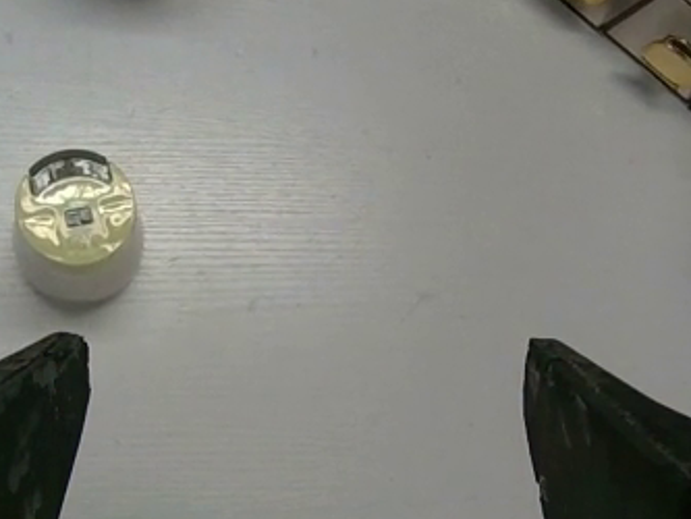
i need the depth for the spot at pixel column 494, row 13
0.514 metres

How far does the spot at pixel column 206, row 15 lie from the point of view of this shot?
0.458 metres

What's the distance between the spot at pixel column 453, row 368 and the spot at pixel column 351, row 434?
0.072 metres

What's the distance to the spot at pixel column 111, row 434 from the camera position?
0.414 metres

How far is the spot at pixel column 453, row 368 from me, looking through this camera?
0.474 metres

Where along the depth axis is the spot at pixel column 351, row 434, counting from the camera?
0.451 metres

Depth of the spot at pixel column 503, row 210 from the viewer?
0.497 metres

